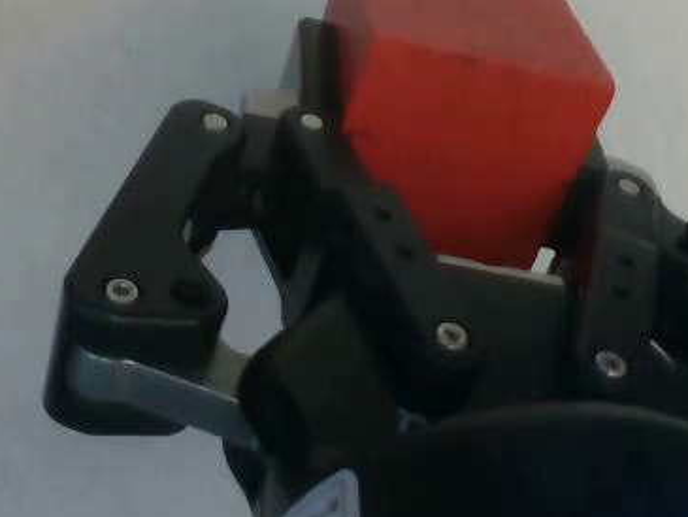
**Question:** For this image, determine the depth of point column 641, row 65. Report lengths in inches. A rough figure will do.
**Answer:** The depth is 17 inches.

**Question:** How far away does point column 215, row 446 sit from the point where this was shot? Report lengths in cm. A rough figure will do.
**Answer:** It's 54 centimetres away.

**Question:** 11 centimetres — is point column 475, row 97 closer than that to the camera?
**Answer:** no

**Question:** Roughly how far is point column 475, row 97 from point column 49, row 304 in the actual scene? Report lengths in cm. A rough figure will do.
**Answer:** About 32 centimetres, straight-line.

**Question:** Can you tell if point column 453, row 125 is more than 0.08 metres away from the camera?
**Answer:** yes

